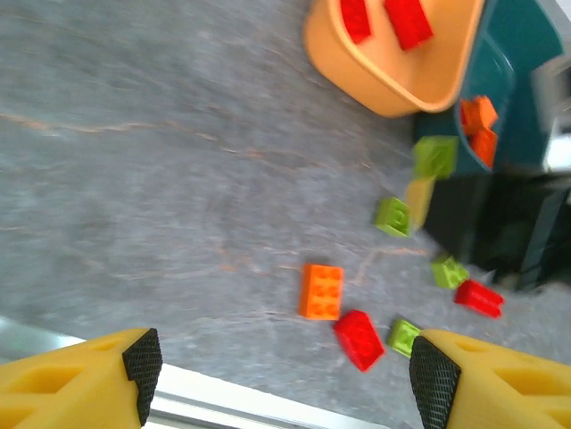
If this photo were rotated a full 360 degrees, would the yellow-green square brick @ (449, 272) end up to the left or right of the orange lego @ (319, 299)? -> right
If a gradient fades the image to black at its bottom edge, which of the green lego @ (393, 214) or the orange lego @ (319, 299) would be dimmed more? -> the orange lego
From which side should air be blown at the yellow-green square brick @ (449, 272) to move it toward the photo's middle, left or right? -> right
